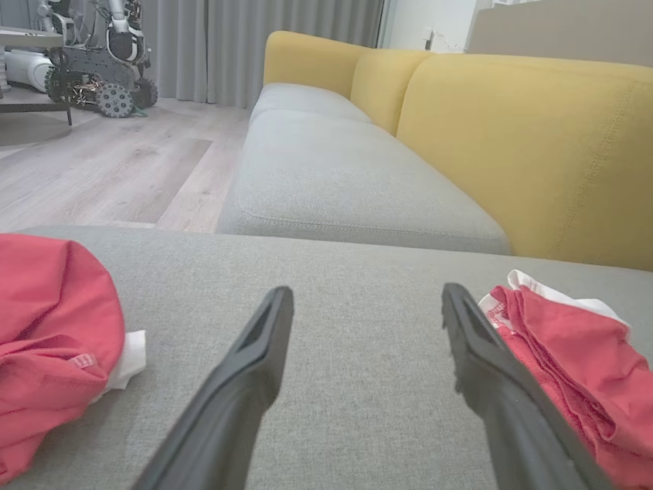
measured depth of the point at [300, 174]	77.8 centimetres
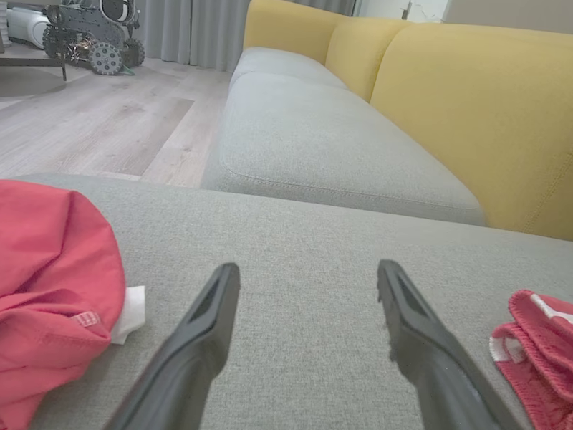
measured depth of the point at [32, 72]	217.9 centimetres
